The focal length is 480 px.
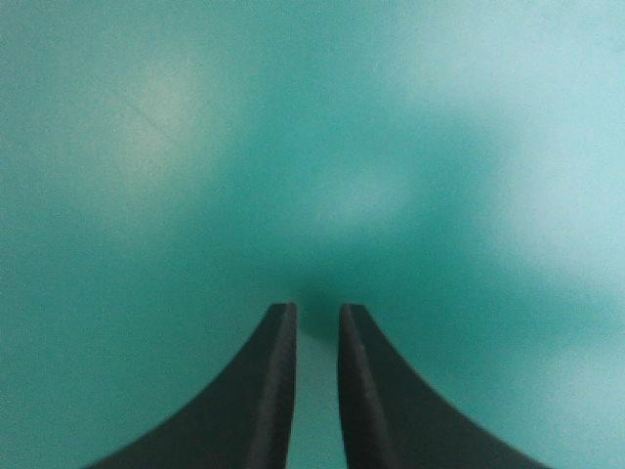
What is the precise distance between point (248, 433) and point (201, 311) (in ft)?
0.265

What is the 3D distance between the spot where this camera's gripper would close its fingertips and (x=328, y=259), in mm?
22

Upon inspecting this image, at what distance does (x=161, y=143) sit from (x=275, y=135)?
0.034m

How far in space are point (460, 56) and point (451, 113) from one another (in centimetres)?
1.4

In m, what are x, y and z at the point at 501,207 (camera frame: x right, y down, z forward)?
(0.047, -0.001, 0.119)

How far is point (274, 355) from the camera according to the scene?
92mm

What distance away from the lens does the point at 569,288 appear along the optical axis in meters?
0.118

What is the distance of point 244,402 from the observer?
0.076m

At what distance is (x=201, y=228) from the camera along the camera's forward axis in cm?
14.0

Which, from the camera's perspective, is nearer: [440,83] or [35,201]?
[440,83]

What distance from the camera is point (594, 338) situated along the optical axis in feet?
0.391

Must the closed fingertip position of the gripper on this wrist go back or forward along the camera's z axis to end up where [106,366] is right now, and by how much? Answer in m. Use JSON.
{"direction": "forward", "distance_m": 0.033}

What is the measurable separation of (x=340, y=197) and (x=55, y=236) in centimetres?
9.2

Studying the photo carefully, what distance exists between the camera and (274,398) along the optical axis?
0.083 metres

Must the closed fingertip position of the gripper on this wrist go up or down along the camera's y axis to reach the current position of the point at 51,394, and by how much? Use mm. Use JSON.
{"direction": "down", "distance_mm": 29}

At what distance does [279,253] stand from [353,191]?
0.090 ft

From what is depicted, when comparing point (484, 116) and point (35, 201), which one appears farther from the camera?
point (35, 201)

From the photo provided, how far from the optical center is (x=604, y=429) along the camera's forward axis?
4.73 inches

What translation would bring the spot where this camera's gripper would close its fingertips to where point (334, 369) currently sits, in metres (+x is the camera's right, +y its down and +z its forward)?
(0.005, 0.013, 0.015)

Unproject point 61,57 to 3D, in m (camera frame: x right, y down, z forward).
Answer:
(-0.072, -0.045, 0.141)

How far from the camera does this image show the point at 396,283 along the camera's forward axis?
12.8cm

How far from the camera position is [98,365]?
0.513 ft

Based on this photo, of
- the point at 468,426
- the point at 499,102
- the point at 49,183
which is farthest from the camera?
the point at 49,183

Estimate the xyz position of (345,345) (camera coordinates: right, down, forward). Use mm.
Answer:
(7, 28, 103)

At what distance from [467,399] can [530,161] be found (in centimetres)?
6.4

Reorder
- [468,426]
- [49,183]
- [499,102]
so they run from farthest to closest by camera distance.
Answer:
[49,183]
[499,102]
[468,426]
